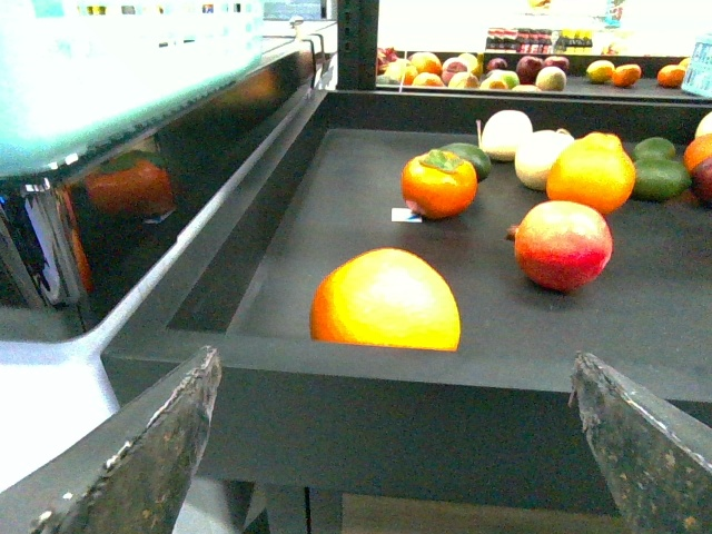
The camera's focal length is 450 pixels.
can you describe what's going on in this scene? the camera is looking over a wide black bin with assorted round produce spread out in it, in orange, red, white and dark green. more produce and a row of bottles can be seen in the background, and two gripper fingers poke in from the bottom corners. it looks like a grocery-style display.
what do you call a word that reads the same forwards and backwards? a palindrome
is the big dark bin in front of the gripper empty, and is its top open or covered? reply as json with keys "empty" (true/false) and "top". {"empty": false, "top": "open"}
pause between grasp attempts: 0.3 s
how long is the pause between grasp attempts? the pause between grasp attempts is 0.3 s.
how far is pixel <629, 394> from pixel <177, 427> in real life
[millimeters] 84 mm
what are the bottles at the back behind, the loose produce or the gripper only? behind the loose produce
